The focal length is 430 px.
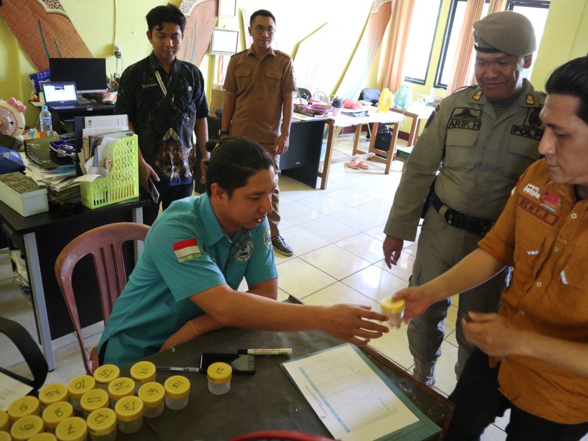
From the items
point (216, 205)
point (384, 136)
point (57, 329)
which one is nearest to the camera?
point (216, 205)

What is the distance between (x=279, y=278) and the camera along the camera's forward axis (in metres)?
3.07

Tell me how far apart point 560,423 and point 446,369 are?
49.6 inches

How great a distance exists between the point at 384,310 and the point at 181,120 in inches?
71.5

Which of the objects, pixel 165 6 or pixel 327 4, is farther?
pixel 327 4

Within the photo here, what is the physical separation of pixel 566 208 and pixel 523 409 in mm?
557

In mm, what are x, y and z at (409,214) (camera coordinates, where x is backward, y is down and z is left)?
(-1917, -28, -514)

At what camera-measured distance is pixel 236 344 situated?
1.17 meters

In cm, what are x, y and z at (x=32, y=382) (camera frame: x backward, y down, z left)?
(-116, 44, 71)

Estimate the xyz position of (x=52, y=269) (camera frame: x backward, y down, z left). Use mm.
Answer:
(-2032, 231, 1146)

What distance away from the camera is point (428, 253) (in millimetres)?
1901

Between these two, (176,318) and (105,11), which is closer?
(176,318)

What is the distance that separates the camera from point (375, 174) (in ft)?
18.4

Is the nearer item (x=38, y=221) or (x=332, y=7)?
(x=38, y=221)

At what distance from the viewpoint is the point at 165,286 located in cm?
126

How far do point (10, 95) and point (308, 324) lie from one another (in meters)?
4.25

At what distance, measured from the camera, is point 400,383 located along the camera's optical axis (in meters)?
1.11

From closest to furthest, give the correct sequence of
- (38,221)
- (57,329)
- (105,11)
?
(38,221)
(57,329)
(105,11)

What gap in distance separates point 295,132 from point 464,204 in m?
3.01

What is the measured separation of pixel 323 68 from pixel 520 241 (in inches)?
231

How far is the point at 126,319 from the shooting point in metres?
1.30

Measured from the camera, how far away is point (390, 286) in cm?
311

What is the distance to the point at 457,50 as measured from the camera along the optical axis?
6.30 meters
